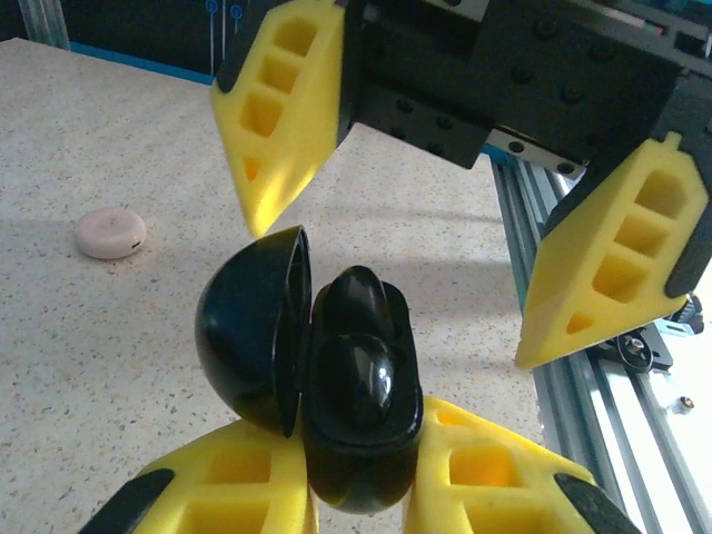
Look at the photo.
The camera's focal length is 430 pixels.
Query: Tell me how far into the scene the charging case located at [362, 446] sits, measured from the camera. I need it in m.
Result: 0.062 m
Query: Let me check the distance from the wireless bluetooth earbuds located at [357, 372] to the charging case located at [362, 446]. I need it in m.
Result: 0.011 m
Query: The wireless bluetooth earbuds located at [357, 372] closer than 0.08 m to the lens?
Result: yes
Query: Of pixel [184, 196] and the small pale pink round disc located at [110, 233], which lies nearer to the camera?
Result: the small pale pink round disc located at [110, 233]
Query: How far would I have to move to get from pixel [466, 342] to the small pale pink round disc located at [110, 233] in a straight line (m)?
Result: 0.281 m
Query: Please give distance of pixel [645, 17] from pixel [497, 396]. I need it in m.
Result: 0.241 m
